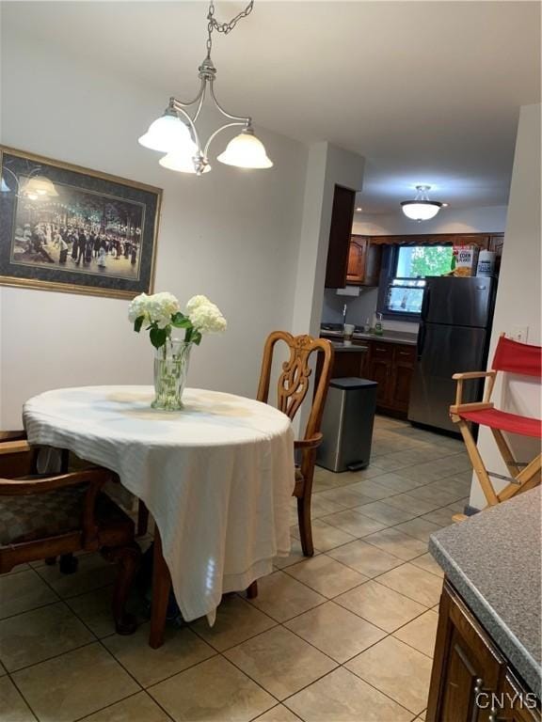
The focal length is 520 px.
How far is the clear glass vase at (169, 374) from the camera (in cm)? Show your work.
Edge pixels: (175, 338), (163, 410)
Physical size ≈ 28.8 cm
Size in pixels = √((175 − 163)² + (410 − 338)²) = 73 px
Depth = focal length × physical size ÷ size in pixels = 520 × 28.8 ÷ 73 = 205.2 cm
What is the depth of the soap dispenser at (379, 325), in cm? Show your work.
Edge pixels: (378, 313), (378, 335)
Physical size ≈ 29.3 cm
Size in pixels = 335 − 313 = 22 px
Depth = focal length × physical size ÷ size in pixels = 520 × 29.3 ÷ 22 = 692.5 cm
